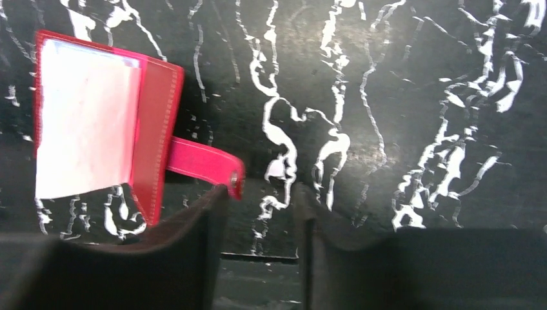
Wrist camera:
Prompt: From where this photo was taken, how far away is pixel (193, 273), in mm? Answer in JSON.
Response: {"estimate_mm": 97}

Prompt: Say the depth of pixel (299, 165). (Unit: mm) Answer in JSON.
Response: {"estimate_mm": 217}

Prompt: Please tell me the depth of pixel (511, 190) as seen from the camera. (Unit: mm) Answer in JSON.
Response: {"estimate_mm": 207}

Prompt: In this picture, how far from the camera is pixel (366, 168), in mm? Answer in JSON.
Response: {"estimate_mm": 213}

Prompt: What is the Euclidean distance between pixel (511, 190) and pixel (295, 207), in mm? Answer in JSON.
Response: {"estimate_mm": 163}

